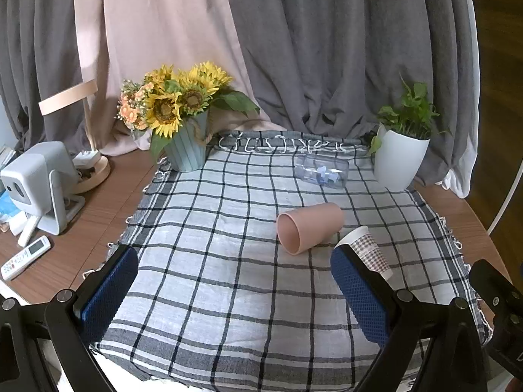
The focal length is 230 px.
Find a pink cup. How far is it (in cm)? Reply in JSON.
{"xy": [303, 228], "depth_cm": 34.5}
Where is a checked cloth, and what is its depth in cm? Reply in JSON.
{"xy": [218, 310], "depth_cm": 30.0}
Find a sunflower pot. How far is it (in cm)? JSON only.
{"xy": [184, 152], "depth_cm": 57.6}
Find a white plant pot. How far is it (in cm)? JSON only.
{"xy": [400, 154], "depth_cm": 43.3}
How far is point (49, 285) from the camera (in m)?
0.316
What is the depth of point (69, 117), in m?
0.717
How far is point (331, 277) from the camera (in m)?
0.330
